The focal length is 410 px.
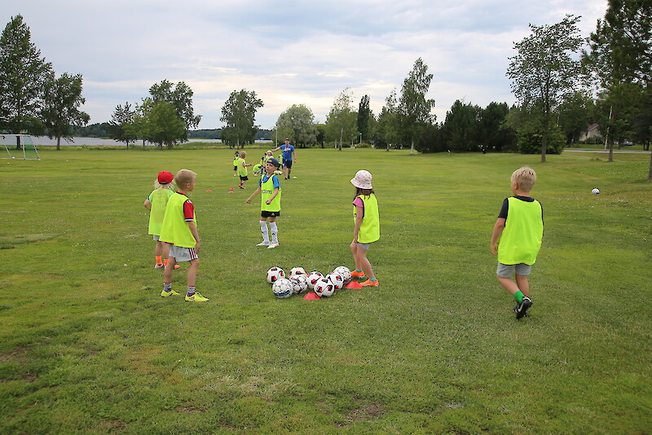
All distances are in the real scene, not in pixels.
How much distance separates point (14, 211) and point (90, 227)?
183 inches

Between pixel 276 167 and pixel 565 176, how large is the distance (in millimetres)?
28240

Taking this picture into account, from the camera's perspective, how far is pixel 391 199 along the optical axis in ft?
62.4

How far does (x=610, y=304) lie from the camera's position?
6.71m

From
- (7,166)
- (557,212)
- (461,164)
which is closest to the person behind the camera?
(557,212)

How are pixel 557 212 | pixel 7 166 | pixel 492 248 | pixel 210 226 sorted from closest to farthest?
pixel 492 248
pixel 210 226
pixel 557 212
pixel 7 166

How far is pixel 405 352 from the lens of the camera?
5023mm

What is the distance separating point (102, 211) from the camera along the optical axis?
14852 mm

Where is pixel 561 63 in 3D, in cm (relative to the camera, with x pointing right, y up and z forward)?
(2397, 1569, 4178)

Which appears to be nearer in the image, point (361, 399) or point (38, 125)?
point (361, 399)

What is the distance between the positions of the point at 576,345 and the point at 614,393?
1.11 meters

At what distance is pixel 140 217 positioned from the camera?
13.8m

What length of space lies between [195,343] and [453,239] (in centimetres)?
790

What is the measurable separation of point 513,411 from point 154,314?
15.8 ft

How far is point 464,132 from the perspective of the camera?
67688 millimetres

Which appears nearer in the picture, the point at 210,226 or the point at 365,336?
the point at 365,336

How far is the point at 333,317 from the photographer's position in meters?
6.07

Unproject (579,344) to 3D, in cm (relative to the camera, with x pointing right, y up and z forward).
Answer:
(326, -163, 530)

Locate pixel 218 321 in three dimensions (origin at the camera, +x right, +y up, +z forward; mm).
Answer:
(-1521, -1474, 5836)

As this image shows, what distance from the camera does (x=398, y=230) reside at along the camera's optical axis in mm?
12281

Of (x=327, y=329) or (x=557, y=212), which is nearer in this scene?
(x=327, y=329)

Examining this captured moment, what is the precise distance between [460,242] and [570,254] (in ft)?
8.28

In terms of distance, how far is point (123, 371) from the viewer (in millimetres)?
4469
